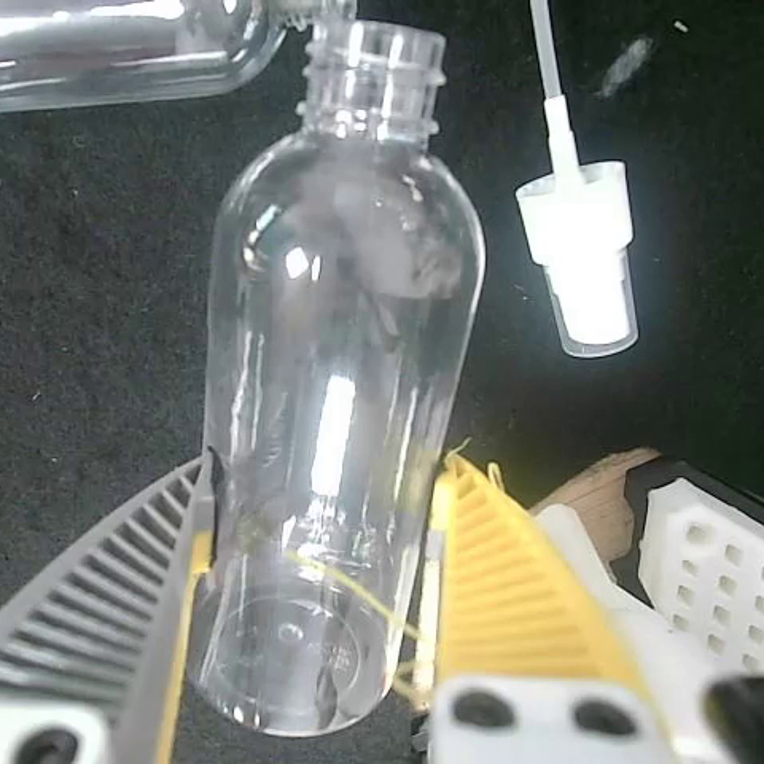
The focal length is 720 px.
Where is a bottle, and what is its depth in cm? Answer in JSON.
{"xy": [349, 247], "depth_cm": 10.5}
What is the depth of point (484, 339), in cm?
19.8
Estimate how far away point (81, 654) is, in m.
0.087
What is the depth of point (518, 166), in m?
0.182
